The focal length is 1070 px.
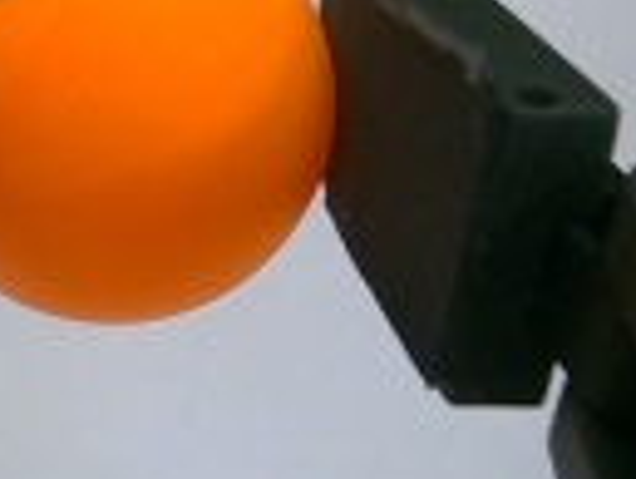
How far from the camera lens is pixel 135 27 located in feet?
0.32

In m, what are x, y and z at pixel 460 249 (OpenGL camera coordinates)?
(0.011, -0.001, -0.093)

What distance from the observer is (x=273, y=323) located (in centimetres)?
35.2

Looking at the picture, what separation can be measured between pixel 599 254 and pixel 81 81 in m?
0.04

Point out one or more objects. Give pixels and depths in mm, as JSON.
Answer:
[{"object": "orange ball", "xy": [115, 96], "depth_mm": 96}]

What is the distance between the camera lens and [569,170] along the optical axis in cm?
9.0

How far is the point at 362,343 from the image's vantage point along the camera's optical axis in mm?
355

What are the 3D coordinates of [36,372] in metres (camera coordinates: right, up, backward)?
(-0.085, -0.041, -0.322)

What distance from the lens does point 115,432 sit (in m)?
0.32

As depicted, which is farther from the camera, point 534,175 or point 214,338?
point 214,338

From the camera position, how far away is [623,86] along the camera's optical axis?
0.45 m

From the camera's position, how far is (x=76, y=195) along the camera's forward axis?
9.8 cm

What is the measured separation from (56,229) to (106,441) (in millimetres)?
227

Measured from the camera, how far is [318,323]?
355 mm

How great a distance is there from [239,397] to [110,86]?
24.5 centimetres
